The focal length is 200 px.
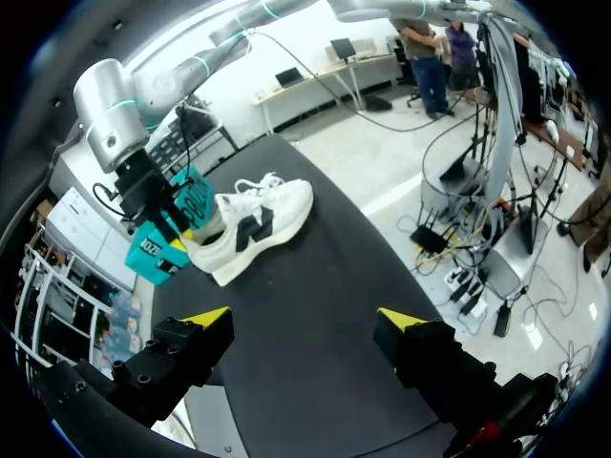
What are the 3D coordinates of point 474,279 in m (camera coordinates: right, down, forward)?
(0.804, 0.214, 0.690)

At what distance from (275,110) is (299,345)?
10.937 feet

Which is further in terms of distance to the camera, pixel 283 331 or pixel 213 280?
pixel 213 280

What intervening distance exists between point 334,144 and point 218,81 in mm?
1987

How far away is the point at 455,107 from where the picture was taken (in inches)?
71.51

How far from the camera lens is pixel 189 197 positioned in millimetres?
584

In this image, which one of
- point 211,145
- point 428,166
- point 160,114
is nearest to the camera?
point 160,114

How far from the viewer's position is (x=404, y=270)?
303mm

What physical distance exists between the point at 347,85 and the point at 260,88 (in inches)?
57.92

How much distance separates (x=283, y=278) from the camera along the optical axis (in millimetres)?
391

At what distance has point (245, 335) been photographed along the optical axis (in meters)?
0.342

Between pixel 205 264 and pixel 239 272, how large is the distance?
2.65 inches

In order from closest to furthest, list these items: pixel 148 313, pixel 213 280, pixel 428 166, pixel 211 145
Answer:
pixel 213 280 < pixel 428 166 < pixel 148 313 < pixel 211 145

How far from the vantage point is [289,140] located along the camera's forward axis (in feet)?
8.822

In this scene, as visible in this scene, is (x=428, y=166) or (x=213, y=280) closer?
(x=213, y=280)

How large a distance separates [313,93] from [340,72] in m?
0.607

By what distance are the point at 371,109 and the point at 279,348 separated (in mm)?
3109

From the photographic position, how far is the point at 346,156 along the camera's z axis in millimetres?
1923

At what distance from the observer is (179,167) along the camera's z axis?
2724 mm

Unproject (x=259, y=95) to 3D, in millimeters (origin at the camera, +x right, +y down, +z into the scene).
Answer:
(-674, -2049, 2425)

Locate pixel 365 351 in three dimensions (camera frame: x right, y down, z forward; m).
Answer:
(0.089, 0.174, 0.252)

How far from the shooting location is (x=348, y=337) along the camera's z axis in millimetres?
276
